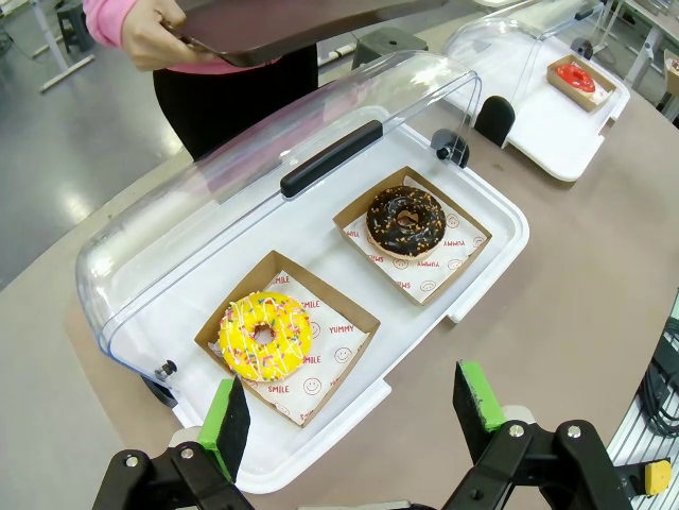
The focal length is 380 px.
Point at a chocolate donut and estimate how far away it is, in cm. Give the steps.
Pixel: (404, 218)
Edge pixels: (378, 194), (432, 248)
Apparent size = √((432 - 378)² + (248 - 194)²) = 76 px
Physical size ≈ 9.1 cm
Distance from the camera = focal length × physical size / apparent size = 380 × 9.1 / 76 = 45.5 cm
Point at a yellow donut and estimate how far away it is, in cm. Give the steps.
Pixel: (253, 360)
Edge pixels: (220, 336), (311, 336)
Apparent size = 311 - 220 = 91 px
Physical size ≈ 9.1 cm
Distance from the camera = focal length × physical size / apparent size = 380 × 9.1 / 91 = 38.0 cm
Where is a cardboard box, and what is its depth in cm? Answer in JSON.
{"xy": [274, 262], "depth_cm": 41.3}
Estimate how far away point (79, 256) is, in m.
0.26
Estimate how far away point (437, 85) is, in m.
0.32
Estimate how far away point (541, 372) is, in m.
0.39
